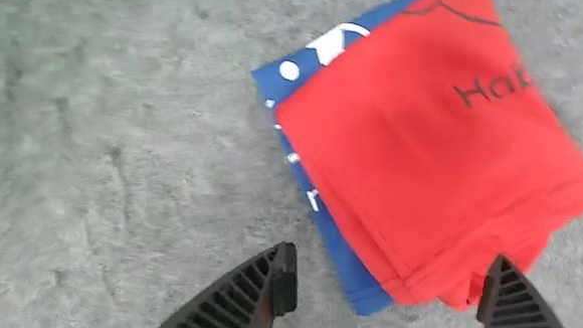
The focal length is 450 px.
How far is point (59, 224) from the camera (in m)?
0.27
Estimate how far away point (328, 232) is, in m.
0.28
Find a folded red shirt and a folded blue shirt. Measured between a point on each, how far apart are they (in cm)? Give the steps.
Folded red shirt: at (442, 153), depth ≈ 25.7 cm
Folded blue shirt: at (368, 287), depth ≈ 27.9 cm
Offset across the image ≈ 9.0 cm
Depth offset = 27.9 - 25.7 = 2.2 cm
Total distance = sqrt(offset across the image^2 + depth offset^2) = sqrt(9.0^2 + 2.2^2) = 9.3 cm
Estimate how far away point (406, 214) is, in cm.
25.8
